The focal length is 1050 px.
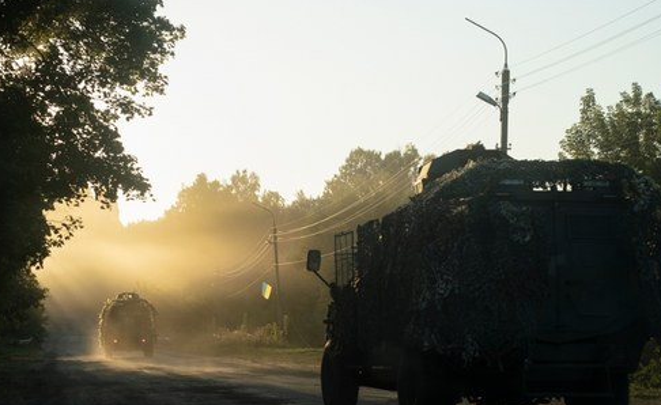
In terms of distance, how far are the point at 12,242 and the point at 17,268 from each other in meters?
4.66

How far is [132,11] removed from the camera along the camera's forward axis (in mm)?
27957

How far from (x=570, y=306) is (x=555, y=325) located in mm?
288

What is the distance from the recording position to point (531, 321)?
463 inches

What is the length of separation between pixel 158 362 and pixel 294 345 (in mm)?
19126

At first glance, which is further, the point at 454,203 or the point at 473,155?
the point at 473,155

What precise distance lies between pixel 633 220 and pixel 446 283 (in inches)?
90.5

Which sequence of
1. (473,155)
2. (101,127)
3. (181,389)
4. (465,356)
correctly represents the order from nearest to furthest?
(465,356)
(473,155)
(181,389)
(101,127)

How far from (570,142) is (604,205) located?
184 ft

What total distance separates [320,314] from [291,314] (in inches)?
246

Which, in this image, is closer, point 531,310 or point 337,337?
point 531,310

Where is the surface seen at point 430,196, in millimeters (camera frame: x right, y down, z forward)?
(1224, -75, 12943)

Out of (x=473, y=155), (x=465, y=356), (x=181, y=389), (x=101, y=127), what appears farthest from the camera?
(x=101, y=127)

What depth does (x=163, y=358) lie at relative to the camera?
51530 mm

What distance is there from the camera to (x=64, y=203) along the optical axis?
31612mm

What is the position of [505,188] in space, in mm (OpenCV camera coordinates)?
(2024, -166, 12263)

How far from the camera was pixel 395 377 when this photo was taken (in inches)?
540

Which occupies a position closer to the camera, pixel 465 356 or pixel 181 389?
pixel 465 356

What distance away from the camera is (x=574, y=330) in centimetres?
1205

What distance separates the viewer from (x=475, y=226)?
11952mm

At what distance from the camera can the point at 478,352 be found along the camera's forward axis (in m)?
11.6

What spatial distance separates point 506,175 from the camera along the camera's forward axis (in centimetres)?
1236

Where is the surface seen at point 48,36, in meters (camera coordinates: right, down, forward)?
(-7.71, -4.55, 28.50)
